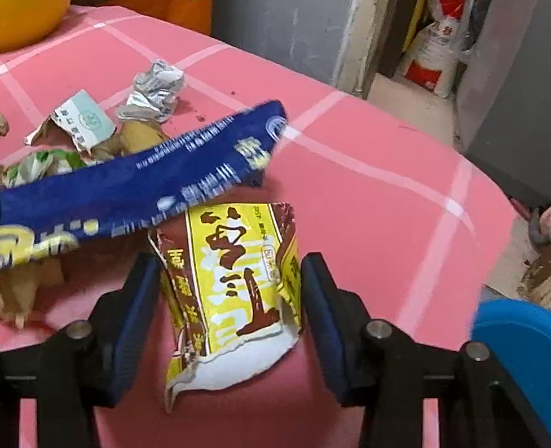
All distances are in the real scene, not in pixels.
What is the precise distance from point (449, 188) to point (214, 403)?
0.16m

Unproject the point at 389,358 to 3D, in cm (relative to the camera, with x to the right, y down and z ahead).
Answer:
(2.6, 3.1, 7.2)

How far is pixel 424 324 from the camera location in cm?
12.3

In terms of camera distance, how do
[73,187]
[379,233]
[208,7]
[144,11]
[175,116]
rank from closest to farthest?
[73,187] → [379,233] → [175,116] → [144,11] → [208,7]

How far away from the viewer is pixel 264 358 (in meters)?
0.10

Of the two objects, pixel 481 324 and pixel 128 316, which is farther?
pixel 481 324

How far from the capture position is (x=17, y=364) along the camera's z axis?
61mm

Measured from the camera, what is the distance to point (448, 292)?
13.5 centimetres

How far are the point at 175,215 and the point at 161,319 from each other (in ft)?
0.12

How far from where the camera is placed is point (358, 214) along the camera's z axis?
162 mm

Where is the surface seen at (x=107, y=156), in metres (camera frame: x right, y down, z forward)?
(-0.083, -0.032, 0.155)

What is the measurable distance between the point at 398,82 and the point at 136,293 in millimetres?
1459

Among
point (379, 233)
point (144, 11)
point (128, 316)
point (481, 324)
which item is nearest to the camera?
point (128, 316)

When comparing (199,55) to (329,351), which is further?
(199,55)

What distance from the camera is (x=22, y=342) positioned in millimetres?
98

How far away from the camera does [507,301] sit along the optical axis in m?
0.25

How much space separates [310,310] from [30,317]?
10.2 cm

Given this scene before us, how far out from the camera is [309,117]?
21.4 cm

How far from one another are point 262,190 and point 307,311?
8.0cm

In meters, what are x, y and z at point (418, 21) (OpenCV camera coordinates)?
(0.632, -0.803, 1.174)

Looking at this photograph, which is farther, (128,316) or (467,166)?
(467,166)

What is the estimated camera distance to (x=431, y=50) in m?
1.19

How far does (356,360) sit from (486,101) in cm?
103.9
